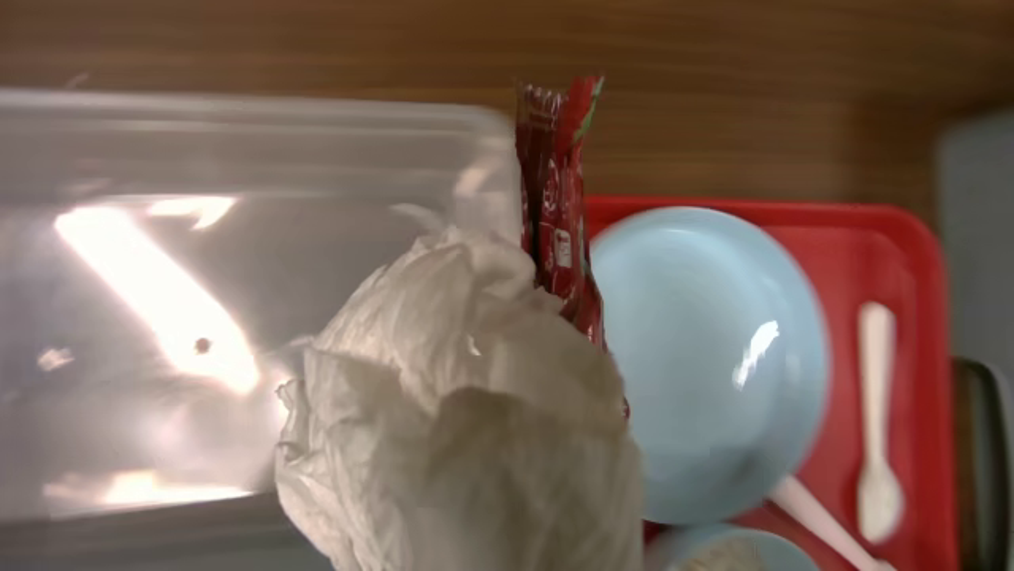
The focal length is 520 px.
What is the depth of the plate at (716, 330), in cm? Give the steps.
True size ≈ 17.8 cm
Edges: (689, 209), (753, 505)
Size in the image = √((753 − 689)² + (505 − 209)²) = 303 px
Distance = focal length × true size / size in the image = 520 × 17.8 / 303 = 30.5 cm
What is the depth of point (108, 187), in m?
0.259
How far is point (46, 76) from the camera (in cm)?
25.7
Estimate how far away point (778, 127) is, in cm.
34.3
